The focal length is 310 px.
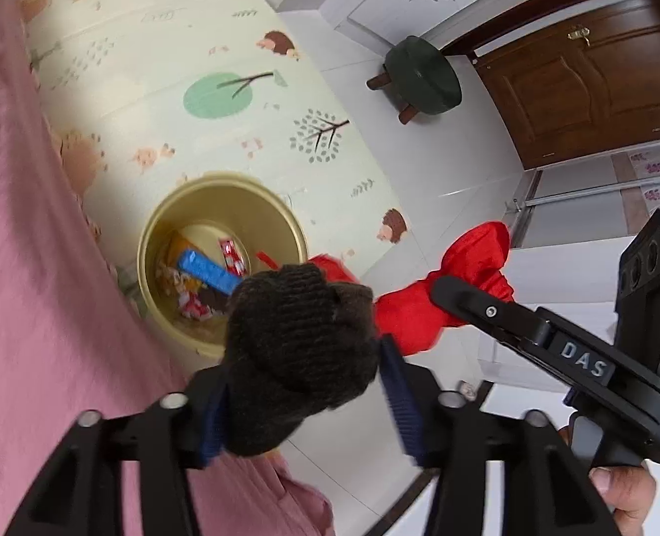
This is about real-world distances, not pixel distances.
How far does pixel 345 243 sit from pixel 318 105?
0.46 metres

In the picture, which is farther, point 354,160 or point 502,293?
point 354,160

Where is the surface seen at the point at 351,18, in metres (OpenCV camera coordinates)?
(0.103, -0.985, 0.903)

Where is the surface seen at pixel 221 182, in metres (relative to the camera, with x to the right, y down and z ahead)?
(-0.171, -0.137, 0.448)

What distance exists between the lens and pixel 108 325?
19.9cm

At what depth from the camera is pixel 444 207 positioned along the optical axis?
1217 millimetres

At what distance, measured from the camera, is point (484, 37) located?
55.05 inches

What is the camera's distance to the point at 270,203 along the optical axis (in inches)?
19.60

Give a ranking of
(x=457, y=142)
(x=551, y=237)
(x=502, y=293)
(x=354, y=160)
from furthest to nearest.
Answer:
(x=457, y=142) → (x=551, y=237) → (x=354, y=160) → (x=502, y=293)

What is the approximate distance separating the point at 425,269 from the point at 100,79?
1.24 m

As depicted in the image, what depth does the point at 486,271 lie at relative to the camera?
0.15 meters

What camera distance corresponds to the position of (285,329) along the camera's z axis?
0.10 meters

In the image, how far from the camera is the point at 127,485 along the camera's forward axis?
13.7cm

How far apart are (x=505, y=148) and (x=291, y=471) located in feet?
7.08

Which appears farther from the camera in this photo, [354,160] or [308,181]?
[354,160]

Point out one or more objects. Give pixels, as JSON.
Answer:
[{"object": "yellow bin", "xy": [153, 238]}]

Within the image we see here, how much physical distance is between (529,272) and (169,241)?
1.40m

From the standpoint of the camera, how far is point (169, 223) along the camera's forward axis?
0.53 m
